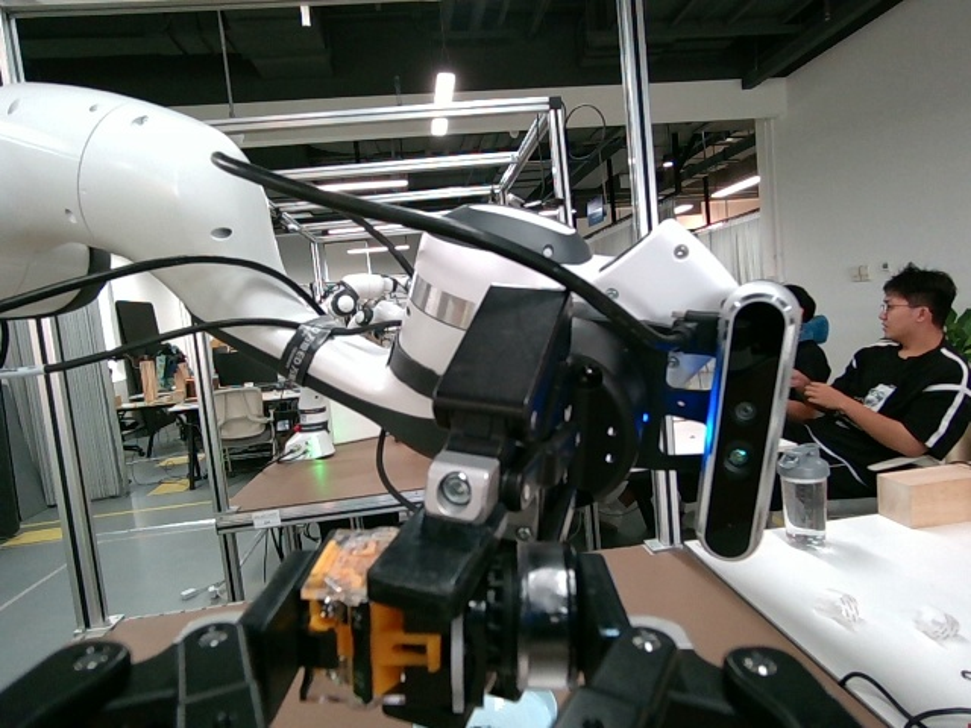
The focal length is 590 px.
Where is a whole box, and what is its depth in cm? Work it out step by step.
Position in the image: (921, 496)
Edges: (922, 469), (928, 525)
Size in pixels = √((928 − 922)² + (525 − 469)²) = 56 px
Physical size ≈ 11.6 cm
Distance from the camera = focal length × physical size / size in pixels = 590 × 11.6 / 56 = 122.2 cm
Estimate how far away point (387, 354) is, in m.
0.387
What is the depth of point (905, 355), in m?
2.400
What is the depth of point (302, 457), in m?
2.404
